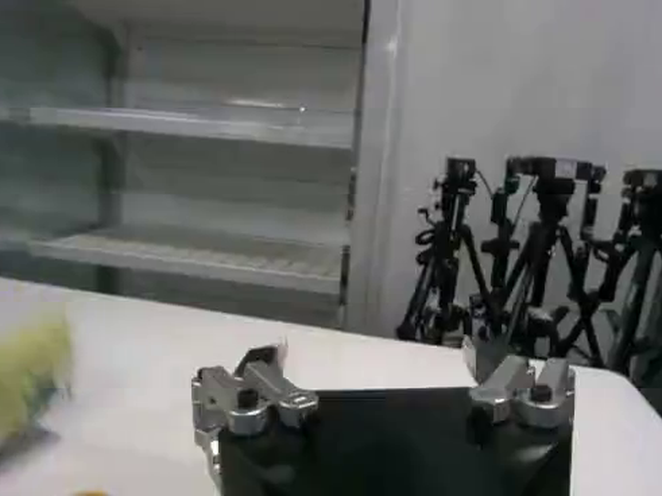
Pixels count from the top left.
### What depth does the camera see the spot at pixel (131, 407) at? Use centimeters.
approximately 44 centimeters

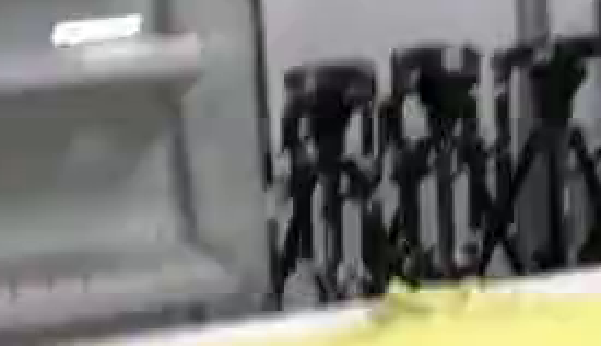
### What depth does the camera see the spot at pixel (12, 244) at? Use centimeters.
approximately 121 centimeters

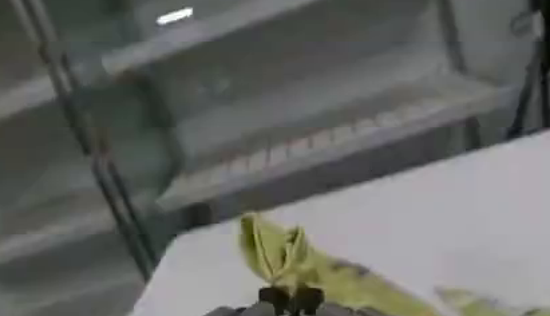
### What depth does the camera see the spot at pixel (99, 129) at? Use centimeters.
approximately 100 centimeters

